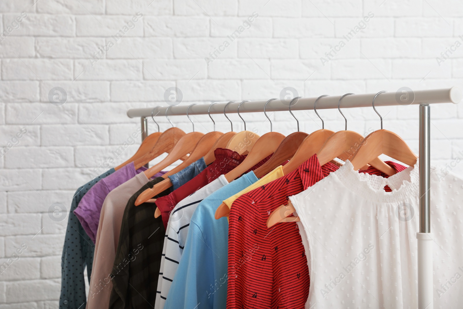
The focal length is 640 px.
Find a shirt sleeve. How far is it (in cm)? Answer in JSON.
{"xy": [91, 208], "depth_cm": 166.6}
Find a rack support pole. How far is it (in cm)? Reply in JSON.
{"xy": [144, 131], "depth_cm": 198.6}
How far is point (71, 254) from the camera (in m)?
1.708
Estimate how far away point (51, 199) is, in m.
2.256
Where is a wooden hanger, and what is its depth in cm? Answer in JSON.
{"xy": [326, 155], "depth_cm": 129.5}
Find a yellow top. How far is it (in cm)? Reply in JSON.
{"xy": [256, 185], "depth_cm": 133.2}
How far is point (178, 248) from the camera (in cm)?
137.8
